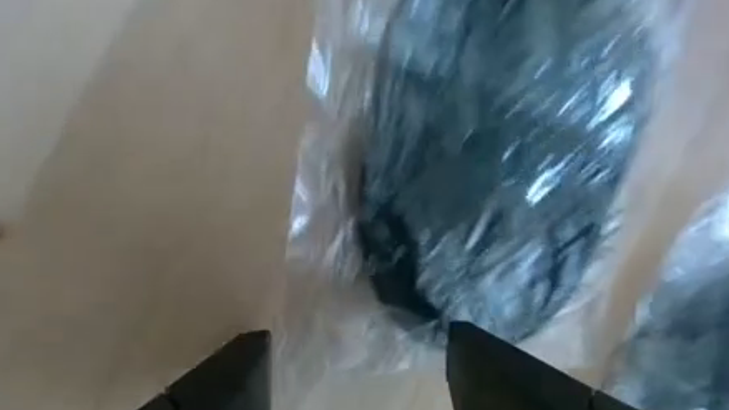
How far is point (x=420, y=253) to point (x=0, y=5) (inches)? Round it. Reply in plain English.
The real-world distance between point (x=420, y=253) and point (x=0, y=5) is approximately 3 in.
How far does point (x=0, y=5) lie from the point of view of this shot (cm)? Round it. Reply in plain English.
The camera is separated from point (x=0, y=5) by 7 cm.
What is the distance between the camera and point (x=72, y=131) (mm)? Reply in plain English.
The depth of point (x=72, y=131) is 81 mm.
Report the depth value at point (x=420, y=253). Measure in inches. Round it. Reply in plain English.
Point (x=420, y=253) sits 5 in from the camera.
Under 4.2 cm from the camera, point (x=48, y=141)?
no
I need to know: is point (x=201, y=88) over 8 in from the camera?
no
